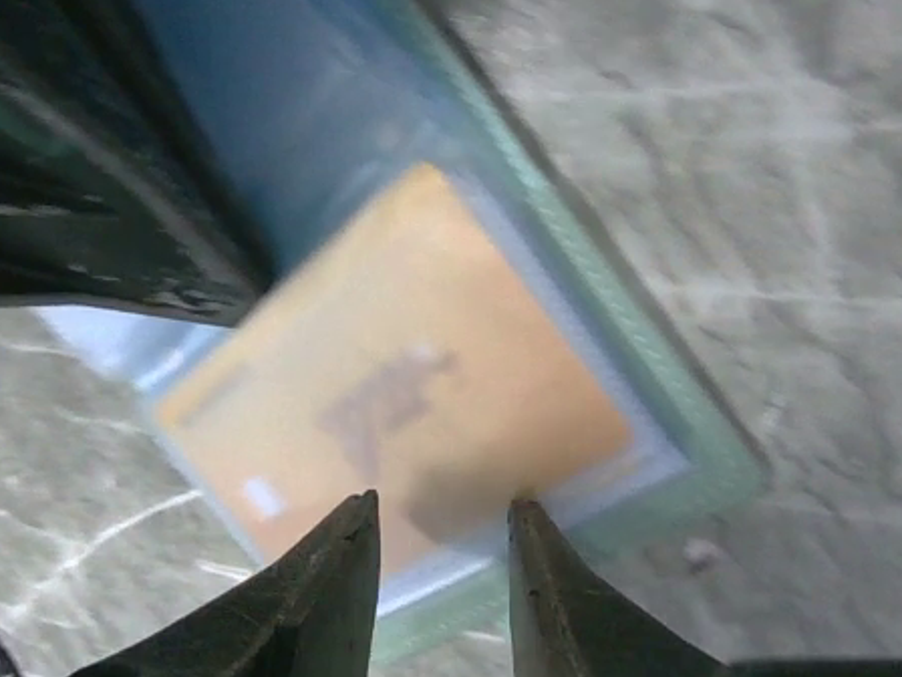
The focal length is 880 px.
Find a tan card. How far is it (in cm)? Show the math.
Location: (401, 381)
Edges: (288, 280), (474, 530)
Apparent size = √((474 − 288)² + (530 − 280)²) = 312 px
Actual size ≈ 5.8 cm
Distance from the camera = focal length × actual size / apparent size = 880 × 5.8 / 312 = 16.4 cm
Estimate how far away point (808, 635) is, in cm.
14.8
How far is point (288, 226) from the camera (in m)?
0.153
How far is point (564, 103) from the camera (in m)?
0.129
